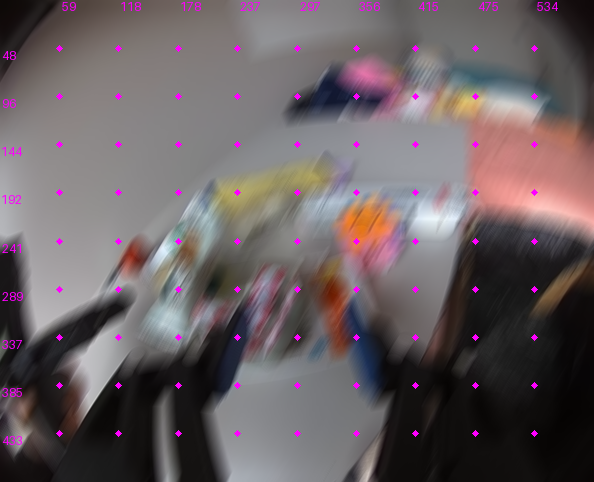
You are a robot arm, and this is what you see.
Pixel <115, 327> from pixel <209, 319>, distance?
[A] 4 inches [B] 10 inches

B

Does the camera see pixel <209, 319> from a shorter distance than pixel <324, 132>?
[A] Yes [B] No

A

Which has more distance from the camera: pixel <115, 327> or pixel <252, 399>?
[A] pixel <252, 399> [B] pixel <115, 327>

B

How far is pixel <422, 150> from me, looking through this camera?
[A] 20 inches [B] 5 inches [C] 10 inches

C

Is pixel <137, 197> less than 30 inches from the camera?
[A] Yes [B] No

A

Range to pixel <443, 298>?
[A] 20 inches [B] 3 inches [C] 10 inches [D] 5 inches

D

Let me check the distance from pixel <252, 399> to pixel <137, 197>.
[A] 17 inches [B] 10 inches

A

